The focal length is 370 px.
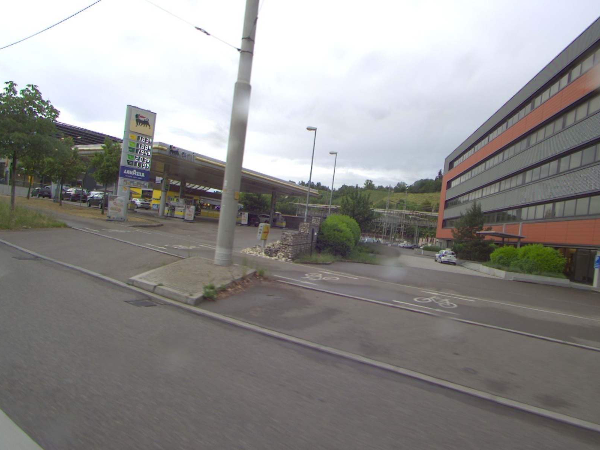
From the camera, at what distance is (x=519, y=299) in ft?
38.2

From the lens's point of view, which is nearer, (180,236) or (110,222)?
(180,236)

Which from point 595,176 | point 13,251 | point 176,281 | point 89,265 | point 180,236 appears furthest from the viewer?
point 595,176

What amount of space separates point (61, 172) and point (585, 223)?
4185 cm

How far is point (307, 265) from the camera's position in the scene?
1484 cm

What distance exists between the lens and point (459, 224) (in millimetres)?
42757

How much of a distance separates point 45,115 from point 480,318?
20.6 m

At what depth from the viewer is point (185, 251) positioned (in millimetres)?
13972

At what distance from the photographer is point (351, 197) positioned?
55.2 m

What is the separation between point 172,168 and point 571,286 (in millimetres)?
37988

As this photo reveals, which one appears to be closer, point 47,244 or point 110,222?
point 47,244

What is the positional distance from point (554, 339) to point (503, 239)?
36.5m

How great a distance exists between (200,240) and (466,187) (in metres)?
55.3

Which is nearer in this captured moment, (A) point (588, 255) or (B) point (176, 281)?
(B) point (176, 281)

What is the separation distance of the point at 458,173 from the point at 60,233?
2681 inches

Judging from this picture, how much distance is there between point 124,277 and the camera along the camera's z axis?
858 centimetres

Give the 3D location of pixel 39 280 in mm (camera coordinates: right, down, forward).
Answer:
(-4982, 1032, 7403)

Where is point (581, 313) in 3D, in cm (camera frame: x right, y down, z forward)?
(776, 234, 965)

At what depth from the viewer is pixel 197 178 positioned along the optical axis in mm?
48603

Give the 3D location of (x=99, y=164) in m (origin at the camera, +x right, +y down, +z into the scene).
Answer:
(-14.35, -4.19, 27.65)

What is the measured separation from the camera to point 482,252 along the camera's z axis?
41.5m

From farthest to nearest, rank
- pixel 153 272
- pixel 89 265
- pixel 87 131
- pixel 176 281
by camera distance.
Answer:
pixel 87 131 → pixel 89 265 → pixel 153 272 → pixel 176 281

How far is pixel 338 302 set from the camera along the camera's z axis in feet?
26.4
